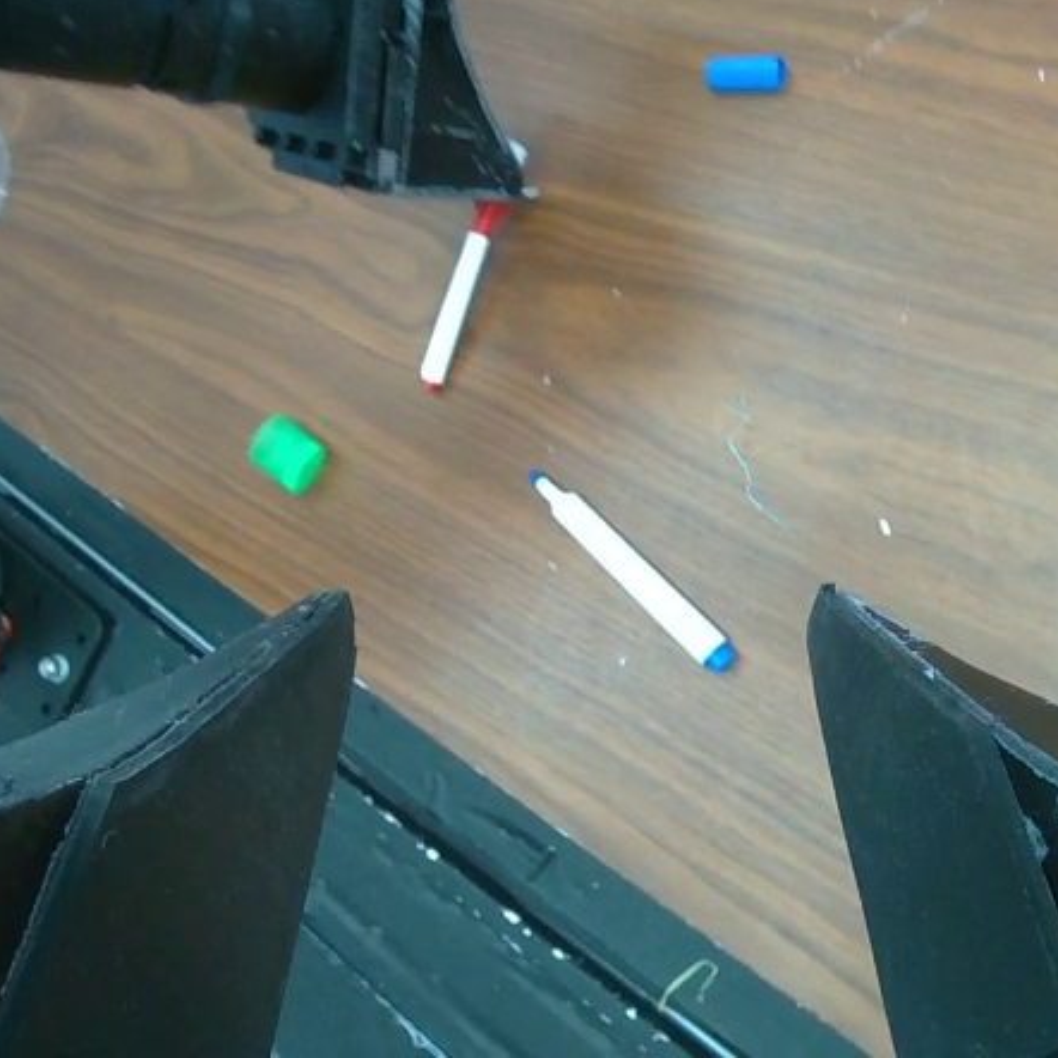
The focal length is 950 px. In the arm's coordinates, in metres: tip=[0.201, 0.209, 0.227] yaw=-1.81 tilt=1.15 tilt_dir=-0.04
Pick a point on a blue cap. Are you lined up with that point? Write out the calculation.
Blue cap: pixel (728, 75)
Going straight down, the gripper lands at: (817, 673)
Gap right in the image ≈ -0.019 m
Gap up in the image ≈ 0.238 m
Image right, in the arm's axes = (cos(yaw), sin(yaw)) = (cos(-1.81), sin(-1.81)) = (-0.237, -0.972)
Image up, in the arm's axes = (-sin(yaw), cos(yaw)) = (0.972, -0.237)
Move = gap right × image right + gap up × image up = -0.019 × (-0.237, -0.972) + 0.238 × (0.972, -0.237) = (0.236, -0.038) m
Target = tip + move = (0.201, 0.209) + (0.236, -0.038) = (0.437, 0.171) m
Length of the move = √(0.236² + (-0.038)²) = 0.239 m
Lined up (within 0.02 m)? 0.239 ≥ 0.02, so no
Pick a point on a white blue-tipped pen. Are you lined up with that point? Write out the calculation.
White blue-tipped pen: pixel (585, 525)
Going straight down, the gripper lands at: (817, 673)
Gap right in the image ≈ -0.087 m
Gap up in the image ≈ 0.059 m
Image right, in the arm's axes = (cos(yaw), sin(yaw)) = (cos(-1.81), sin(-1.81)) = (-0.237, -0.972)
Image up, in the arm's axes = (-sin(yaw), cos(yaw)) = (0.972, -0.237)
Move = gap right × image right + gap up × image up = -0.087 × (-0.237, -0.972) + 0.059 × (0.972, -0.237) = (0.078, 0.071) m
Target = tip + move = (0.201, 0.209) + (0.078, 0.071) = (0.279, 0.280) m
Length of the move = √(0.078² + 0.071²) = 0.105 m
Lined up (within 0.02 m)? 0.105 ≥ 0.02, so no
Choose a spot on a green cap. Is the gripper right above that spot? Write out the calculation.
Green cap: pixel (288, 453)
Going straight down, the gripper lands at: (817, 673)
Gap right in the image ≈ -0.229 m
Gap up in the image ≈ 0.101 m
Image right, in the arm's axes = (cos(yaw), sin(yaw)) = (cos(-1.81), sin(-1.81)) = (-0.237, -0.972)
Image up, in the arm's axes = (-sin(yaw), cos(yaw)) = (0.972, -0.237)
Move = gap right × image right + gap up × image up = -0.229 × (-0.237, -0.972) + 0.101 × (0.972, -0.237) = (0.152, 0.199) m
Target = tip + move = (0.201, 0.209) + (0.152, 0.199) = (0.353, 0.408) m
Length of the move = √(0.152² + 0.199²) = 0.250 m
Lined up (within 0.02 m)? 0.250 ≥ 0.02, so no
